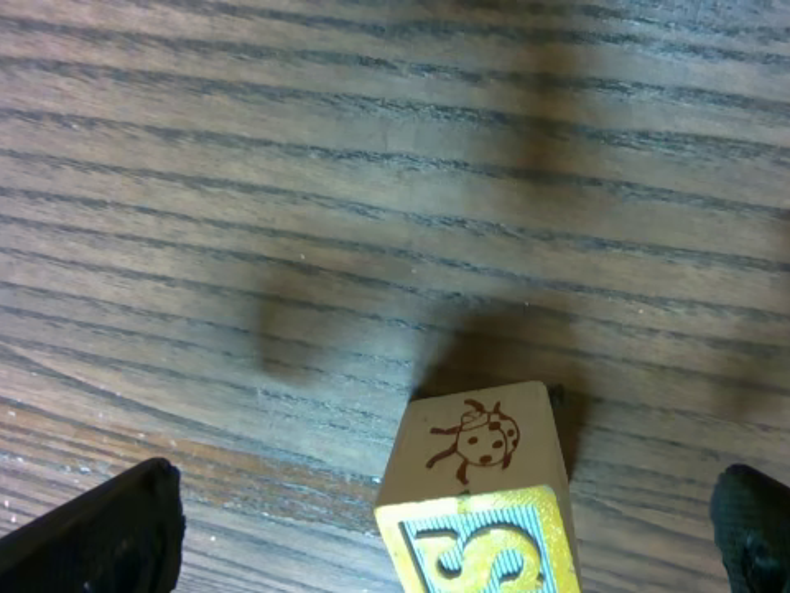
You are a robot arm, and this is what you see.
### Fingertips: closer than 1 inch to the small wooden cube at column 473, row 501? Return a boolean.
true

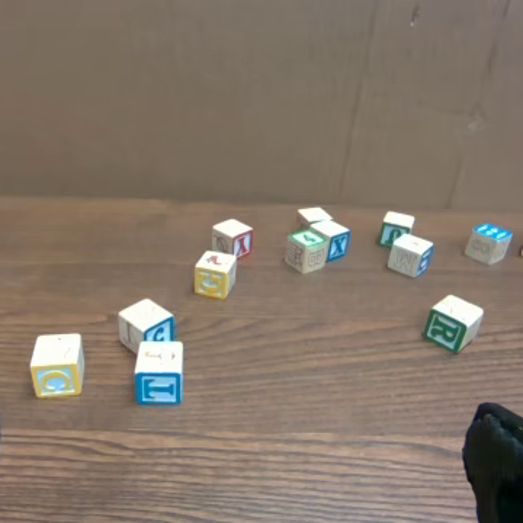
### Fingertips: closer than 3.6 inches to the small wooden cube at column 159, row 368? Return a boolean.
false

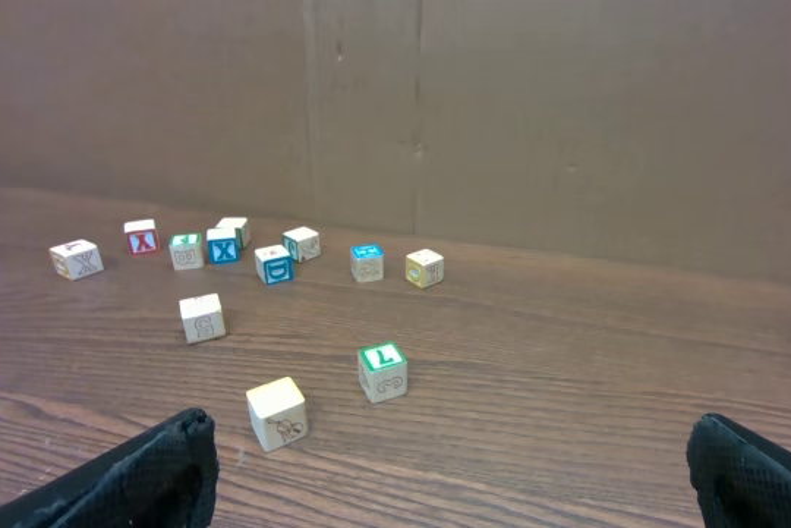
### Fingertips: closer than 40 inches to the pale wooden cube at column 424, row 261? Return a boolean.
true

